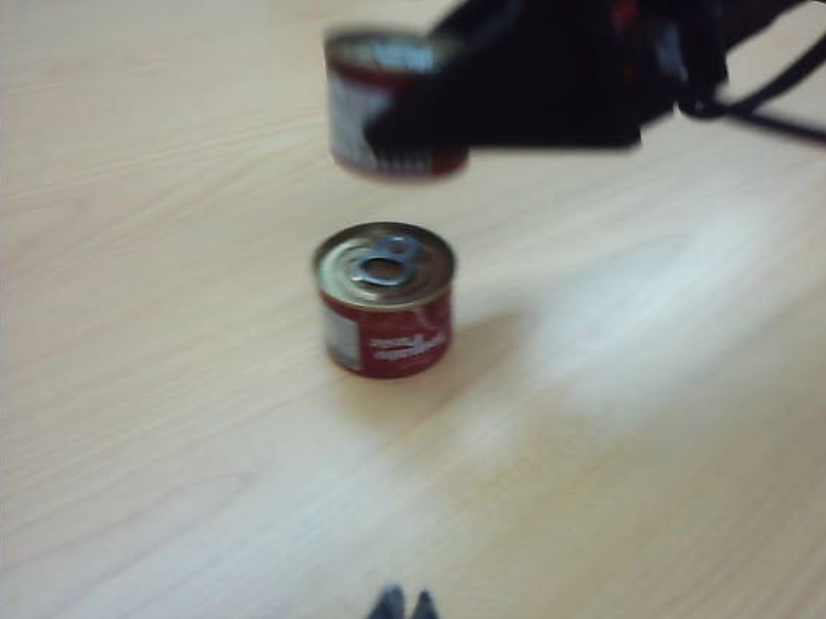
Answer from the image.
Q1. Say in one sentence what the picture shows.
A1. A black robot gripper holds a small red and white can above another small red can standing on a light wooden surface.

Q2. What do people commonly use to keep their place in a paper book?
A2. People commonly use a bookmark.

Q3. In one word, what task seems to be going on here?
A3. Stacking

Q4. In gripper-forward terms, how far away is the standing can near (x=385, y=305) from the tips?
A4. 14.9 cm

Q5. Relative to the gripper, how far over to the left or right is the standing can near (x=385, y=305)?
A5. 2.3 cm to the left

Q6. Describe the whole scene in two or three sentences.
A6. A small red can with a pull-tab lid stands on a pale wood-grain surface. Above it, a dark gripper reaching in from the upper right holds a similar can, which looks blurry. The tips of another gripper peek in at the bottom edge, and a black cable shows at the upper right.

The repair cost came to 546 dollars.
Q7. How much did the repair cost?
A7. The repair cost 546 dollars.

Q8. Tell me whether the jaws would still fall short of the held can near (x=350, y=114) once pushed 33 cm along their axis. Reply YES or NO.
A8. NO

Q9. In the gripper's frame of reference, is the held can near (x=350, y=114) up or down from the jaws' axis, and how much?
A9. 4.0 cm up

